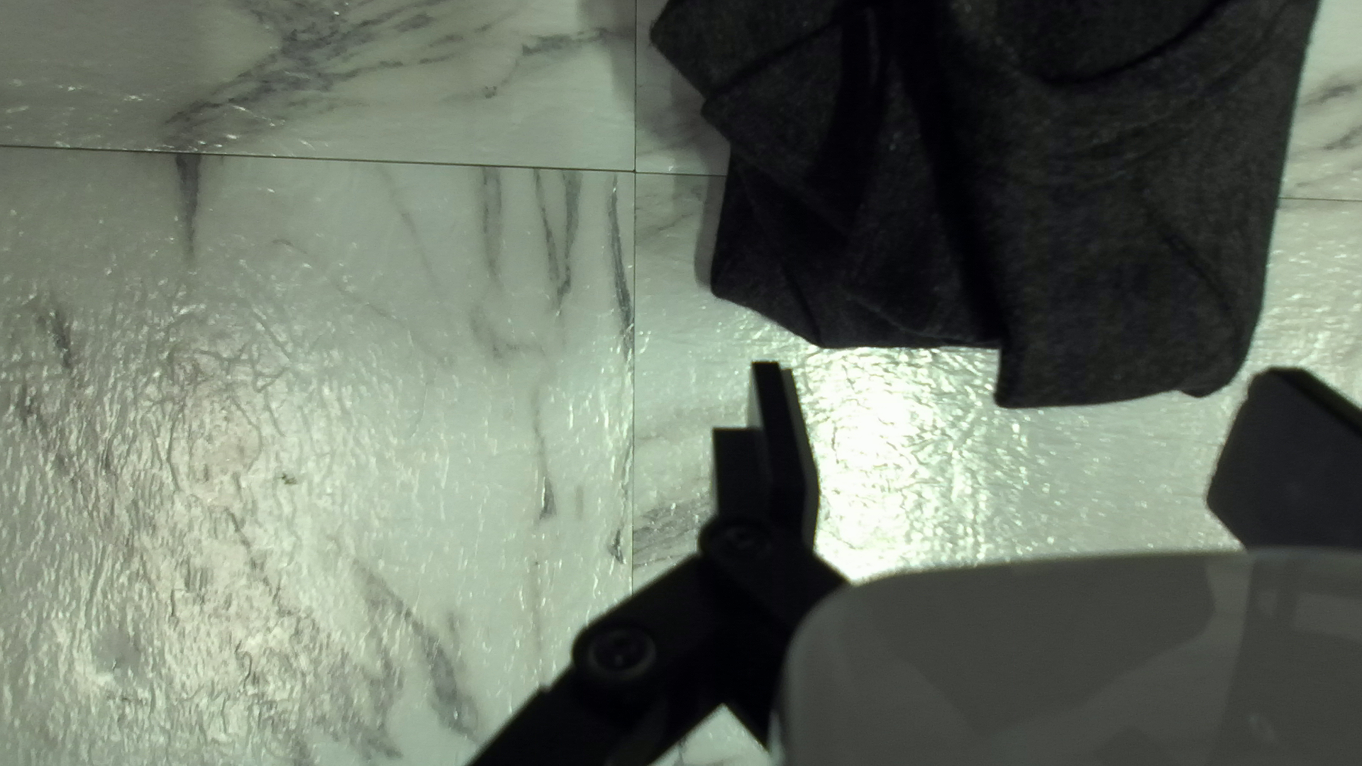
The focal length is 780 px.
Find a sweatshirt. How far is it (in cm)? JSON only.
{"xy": [980, 185], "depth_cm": 18.4}
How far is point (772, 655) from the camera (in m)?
0.105
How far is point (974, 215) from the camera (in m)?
0.189
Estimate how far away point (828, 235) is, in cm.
22.1
